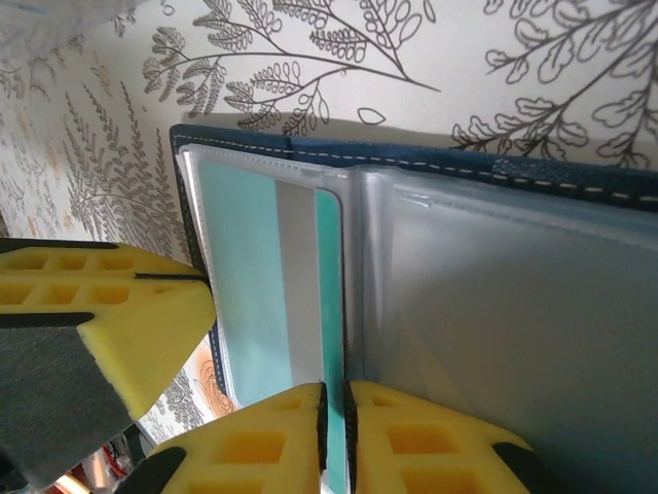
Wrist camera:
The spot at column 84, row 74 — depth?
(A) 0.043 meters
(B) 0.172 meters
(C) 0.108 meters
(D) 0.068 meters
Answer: (B) 0.172 meters
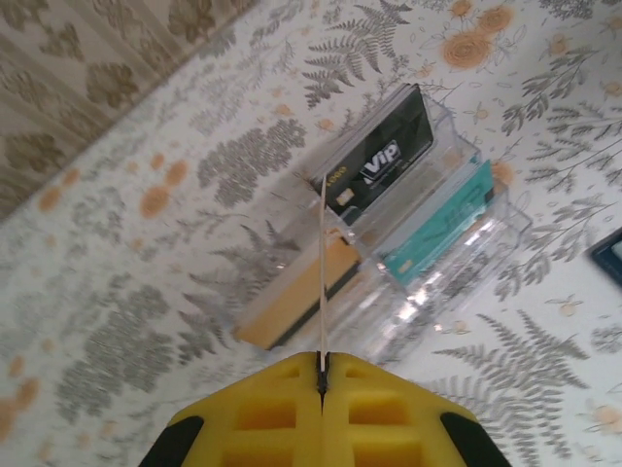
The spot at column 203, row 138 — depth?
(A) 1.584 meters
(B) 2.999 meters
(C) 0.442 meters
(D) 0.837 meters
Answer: (C) 0.442 meters
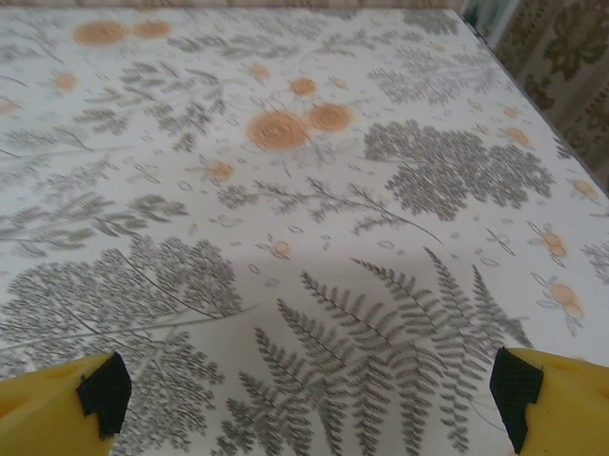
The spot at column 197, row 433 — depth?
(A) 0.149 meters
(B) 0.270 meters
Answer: (A) 0.149 meters
